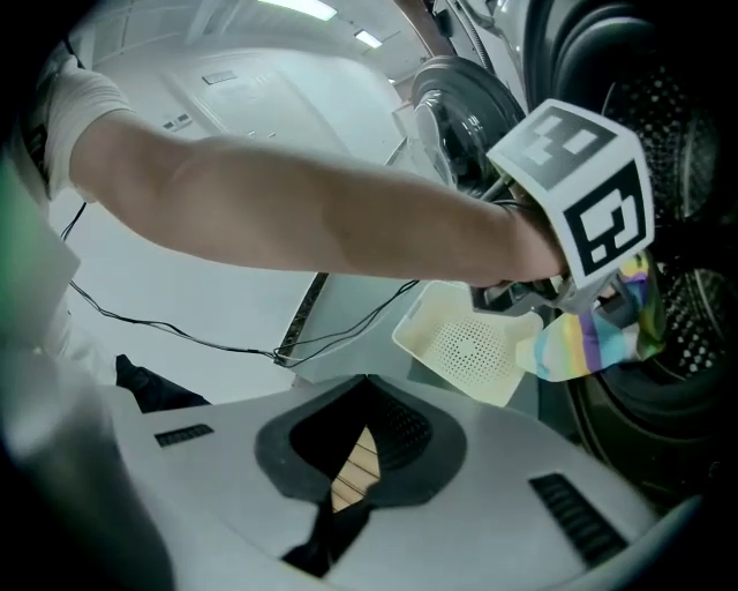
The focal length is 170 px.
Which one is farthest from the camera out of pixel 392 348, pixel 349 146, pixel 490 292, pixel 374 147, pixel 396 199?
pixel 374 147

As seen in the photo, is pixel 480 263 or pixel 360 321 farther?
pixel 360 321

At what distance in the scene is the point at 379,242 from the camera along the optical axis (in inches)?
3.87

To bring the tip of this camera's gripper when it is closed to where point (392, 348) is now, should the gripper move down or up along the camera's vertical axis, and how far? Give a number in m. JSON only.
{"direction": "down", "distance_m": 0.187}

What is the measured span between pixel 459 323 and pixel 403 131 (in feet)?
14.619

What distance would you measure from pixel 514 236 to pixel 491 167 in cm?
36.9

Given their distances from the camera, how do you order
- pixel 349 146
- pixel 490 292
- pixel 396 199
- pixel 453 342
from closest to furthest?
pixel 396 199 < pixel 490 292 < pixel 453 342 < pixel 349 146

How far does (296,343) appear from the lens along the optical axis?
42.30 inches

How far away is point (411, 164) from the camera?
77.12 inches

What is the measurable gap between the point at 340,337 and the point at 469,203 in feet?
2.931

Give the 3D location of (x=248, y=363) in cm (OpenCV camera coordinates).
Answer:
(-69.4, 41.4, 83.7)

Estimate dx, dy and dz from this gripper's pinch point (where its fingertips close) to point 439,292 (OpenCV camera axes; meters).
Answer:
(0.252, -0.046, 0.478)

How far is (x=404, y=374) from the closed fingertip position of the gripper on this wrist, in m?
0.585

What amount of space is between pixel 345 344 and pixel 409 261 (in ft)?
2.697

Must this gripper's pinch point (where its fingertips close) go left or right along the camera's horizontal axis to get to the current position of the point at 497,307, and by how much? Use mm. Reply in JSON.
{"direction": "right", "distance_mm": 127}

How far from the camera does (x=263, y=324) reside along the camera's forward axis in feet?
3.065

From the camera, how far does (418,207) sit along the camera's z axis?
0.090 meters

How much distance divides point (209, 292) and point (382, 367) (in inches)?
36.69

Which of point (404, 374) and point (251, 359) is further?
point (251, 359)

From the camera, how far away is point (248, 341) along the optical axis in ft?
2.804

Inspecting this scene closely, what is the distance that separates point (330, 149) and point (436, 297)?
1.768m

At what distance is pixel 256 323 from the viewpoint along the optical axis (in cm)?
90.3

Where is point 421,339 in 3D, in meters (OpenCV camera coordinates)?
(0.190, 0.181, 0.614)

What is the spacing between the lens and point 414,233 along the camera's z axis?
3.72 inches

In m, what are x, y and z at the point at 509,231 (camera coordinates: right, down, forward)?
(0.086, -0.037, 0.088)

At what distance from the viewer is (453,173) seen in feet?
1.155

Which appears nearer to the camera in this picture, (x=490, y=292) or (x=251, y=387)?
(x=490, y=292)
